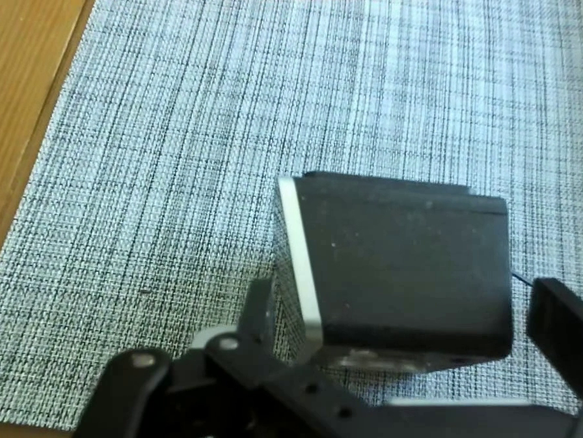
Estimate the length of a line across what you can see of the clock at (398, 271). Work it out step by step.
Actual size ≈ 7.6 cm
Opposite edges: (292, 273), (510, 270)
Size in pixels = √((510 − 292)² + (273 − 270)²) = 218 px
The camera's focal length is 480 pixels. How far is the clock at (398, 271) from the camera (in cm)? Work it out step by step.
Distance from the camera = focal length × actual size / size in pixels = 480 × 7.6 / 218 = 16.7 cm
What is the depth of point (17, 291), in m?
0.236
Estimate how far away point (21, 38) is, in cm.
28.3
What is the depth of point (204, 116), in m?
0.279
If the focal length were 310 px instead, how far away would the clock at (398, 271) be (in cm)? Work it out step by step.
Distance from the camera = focal length × actual size / size in pixels = 310 × 7.6 / 218 = 10.8 cm
